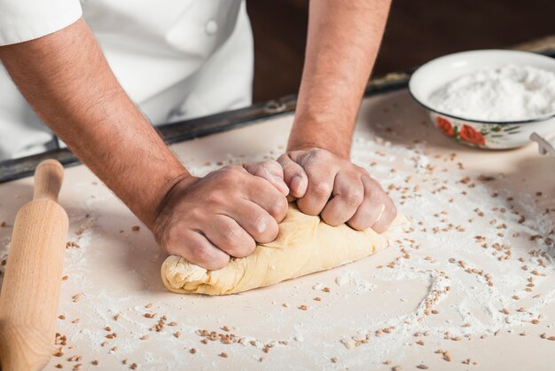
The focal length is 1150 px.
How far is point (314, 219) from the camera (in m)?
1.360
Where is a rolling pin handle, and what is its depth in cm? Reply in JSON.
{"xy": [48, 179], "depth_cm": 144.5}
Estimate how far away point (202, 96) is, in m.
1.745
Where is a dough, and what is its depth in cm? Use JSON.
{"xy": [278, 256], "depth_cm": 132.0}
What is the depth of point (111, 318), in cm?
128.3
